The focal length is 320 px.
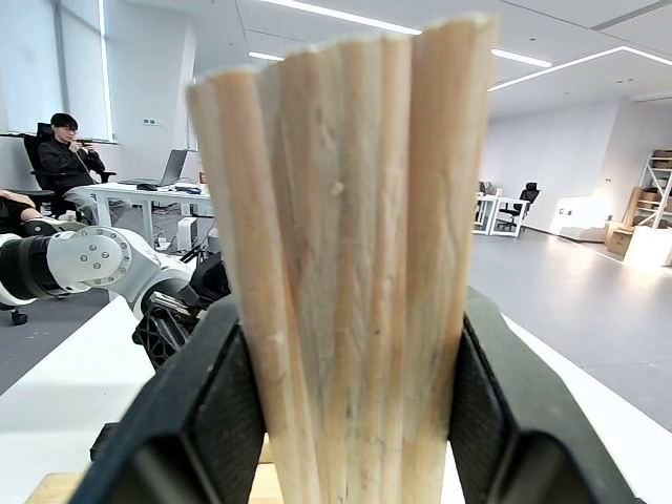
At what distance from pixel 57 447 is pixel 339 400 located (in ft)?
1.12

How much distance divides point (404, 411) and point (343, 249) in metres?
0.04

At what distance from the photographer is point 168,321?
0.24 meters

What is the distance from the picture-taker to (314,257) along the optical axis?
62mm

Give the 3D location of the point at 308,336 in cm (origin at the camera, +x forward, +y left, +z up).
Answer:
(6.7, 0.9, -1.4)

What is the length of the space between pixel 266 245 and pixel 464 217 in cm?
3.8

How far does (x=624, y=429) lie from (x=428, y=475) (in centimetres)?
41.1

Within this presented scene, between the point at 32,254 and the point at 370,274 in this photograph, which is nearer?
the point at 370,274

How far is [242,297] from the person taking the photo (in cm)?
6.4

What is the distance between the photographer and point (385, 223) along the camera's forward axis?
0.06 metres

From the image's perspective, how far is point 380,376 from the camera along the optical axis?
2.67 inches

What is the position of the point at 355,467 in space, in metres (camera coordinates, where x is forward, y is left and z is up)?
(0.078, -0.001, -0.049)

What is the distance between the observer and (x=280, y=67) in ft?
0.19

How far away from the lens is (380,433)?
2.90 inches

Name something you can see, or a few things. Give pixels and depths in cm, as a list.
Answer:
- leg [347, 264]: 6.2 cm

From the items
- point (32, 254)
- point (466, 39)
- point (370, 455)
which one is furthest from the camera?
point (32, 254)

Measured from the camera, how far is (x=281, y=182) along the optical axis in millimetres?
60
